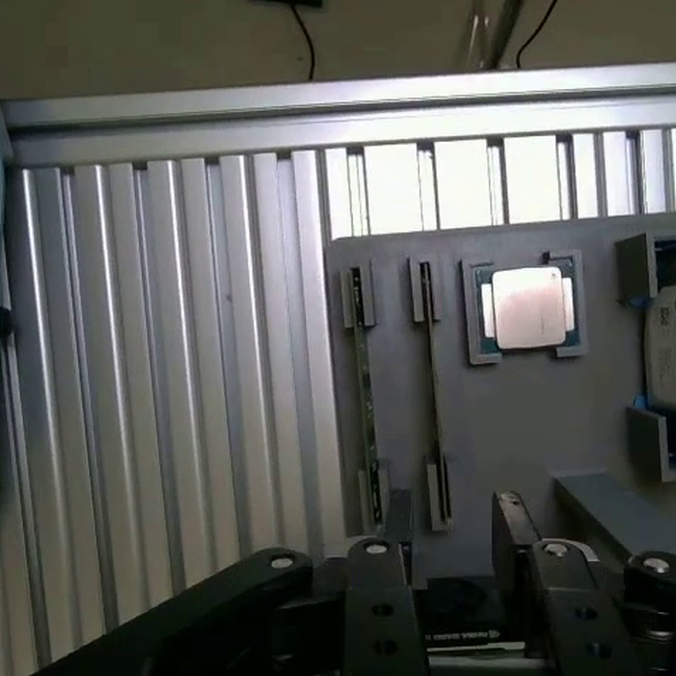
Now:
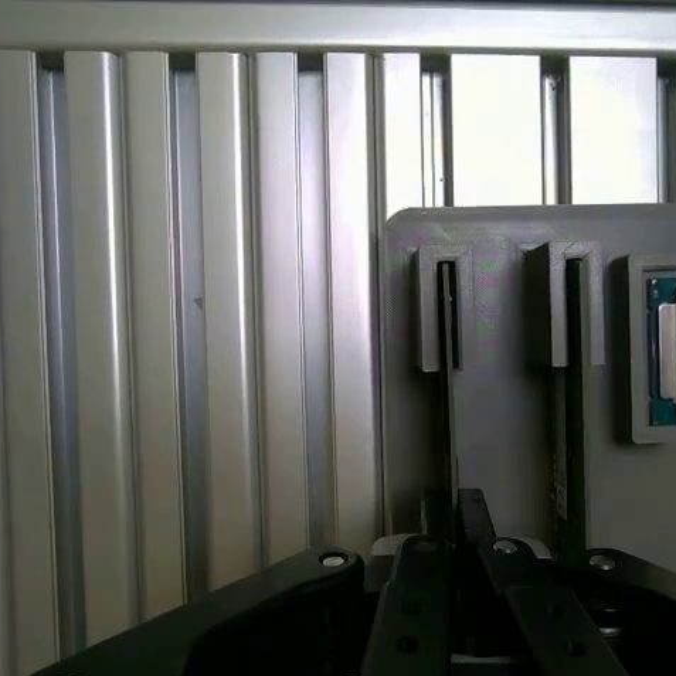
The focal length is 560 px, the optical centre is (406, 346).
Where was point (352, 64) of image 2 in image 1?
[307, 156]
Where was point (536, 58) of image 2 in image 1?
[414, 144]
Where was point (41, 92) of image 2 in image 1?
[136, 186]
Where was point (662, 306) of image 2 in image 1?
[483, 286]
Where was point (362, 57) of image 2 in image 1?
[313, 152]
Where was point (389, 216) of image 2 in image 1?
[330, 242]
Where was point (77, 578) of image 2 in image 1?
[169, 455]
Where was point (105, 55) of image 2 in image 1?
[169, 162]
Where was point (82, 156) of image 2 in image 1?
[160, 219]
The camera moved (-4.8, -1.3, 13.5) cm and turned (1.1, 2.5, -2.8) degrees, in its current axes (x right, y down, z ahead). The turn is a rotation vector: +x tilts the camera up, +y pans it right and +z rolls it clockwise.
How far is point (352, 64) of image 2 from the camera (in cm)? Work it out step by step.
Match in image 1: (307, 156)
Lens distortion: small
Without the rotation = (307, 156) rotated by (-1.1, -2.5, 2.8) degrees = (292, 161)
Disparity in y = 161 - 64 = 97 px
Pixels from centre = 161 - 346 = -185 px
Depth = (focal length * move down - pixels from centre * move ahead) / disparity = (560 * (-1.3) - (-185) * 13.5) / 97 = (-728 - (-2497.5)) / 97 = 1769.5 / 97 = 18.2 cm
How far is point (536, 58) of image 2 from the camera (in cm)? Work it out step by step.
Match in image 1: (414, 144)
Lens distortion: small
Without the rotation = (414, 144) rotated by (-1.1, -2.5, 2.8) degrees = (399, 156)
Disparity in x = 399 - 536 = -137 px
Pixels from centre = 399 - 406 = -7 px
Depth = (focal length * move right - pixels from centre * move ahead) / disparity = (560 * (-4.8) - (-7) * 13.5) / (-137) = (-2688 - (-94.5)) / (-137) = -2593.5 / (-137) = 18.9 cm
